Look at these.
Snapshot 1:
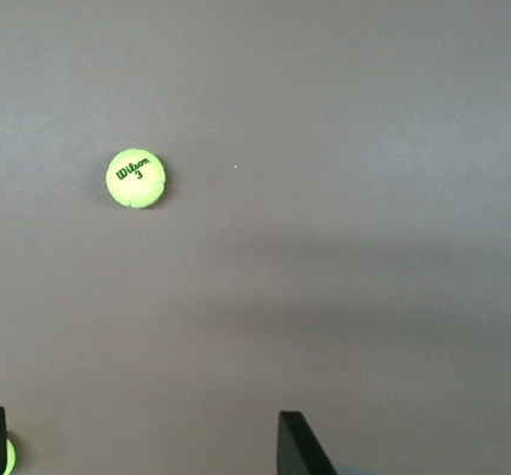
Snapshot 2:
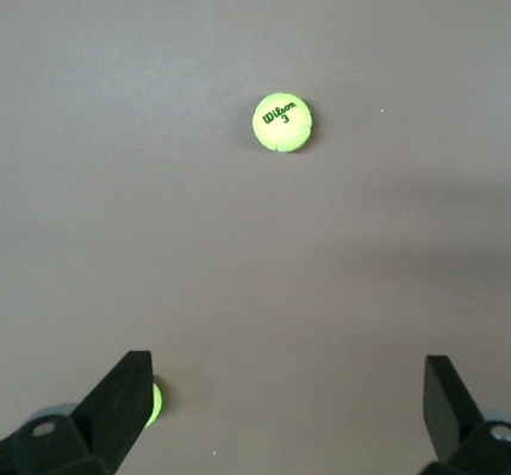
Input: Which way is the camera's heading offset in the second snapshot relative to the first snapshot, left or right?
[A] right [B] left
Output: [B] left
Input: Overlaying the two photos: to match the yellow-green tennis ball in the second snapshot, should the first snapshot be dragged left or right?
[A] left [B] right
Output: [B] right
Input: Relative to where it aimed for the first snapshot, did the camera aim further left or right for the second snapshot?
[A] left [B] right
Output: [A] left
